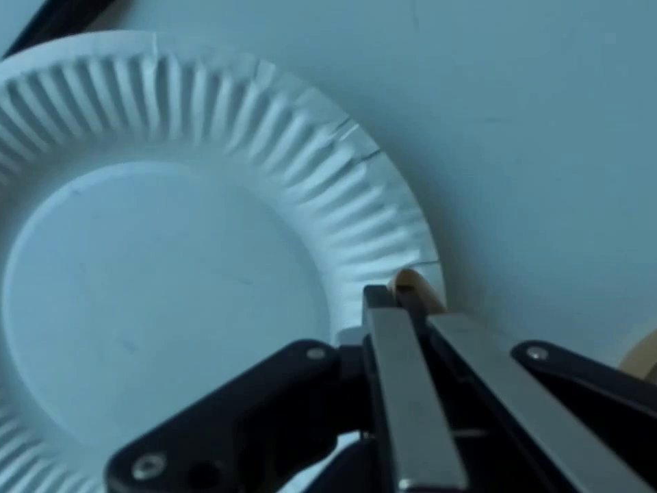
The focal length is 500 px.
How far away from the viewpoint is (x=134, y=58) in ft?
0.512

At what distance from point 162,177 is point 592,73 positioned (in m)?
0.151

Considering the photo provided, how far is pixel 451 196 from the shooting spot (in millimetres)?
182

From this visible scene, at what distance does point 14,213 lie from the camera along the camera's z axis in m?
0.187

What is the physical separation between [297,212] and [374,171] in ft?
0.108

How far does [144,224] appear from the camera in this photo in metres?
0.188

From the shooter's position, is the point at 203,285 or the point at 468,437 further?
the point at 203,285

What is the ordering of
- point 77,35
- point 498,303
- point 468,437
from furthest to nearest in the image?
point 498,303, point 77,35, point 468,437

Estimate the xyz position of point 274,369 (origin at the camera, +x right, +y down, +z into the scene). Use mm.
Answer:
(-12, 27, 109)

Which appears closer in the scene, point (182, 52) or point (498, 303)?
point (182, 52)

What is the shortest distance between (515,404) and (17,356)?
20.3cm

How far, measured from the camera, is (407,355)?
0.386ft

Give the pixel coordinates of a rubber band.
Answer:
(424,291)

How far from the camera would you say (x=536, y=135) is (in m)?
0.176

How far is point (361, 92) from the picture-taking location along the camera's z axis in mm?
173

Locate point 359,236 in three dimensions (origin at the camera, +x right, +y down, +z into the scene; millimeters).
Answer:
(11, -4, 180)

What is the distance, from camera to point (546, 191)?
0.596ft

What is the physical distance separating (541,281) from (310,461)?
119mm
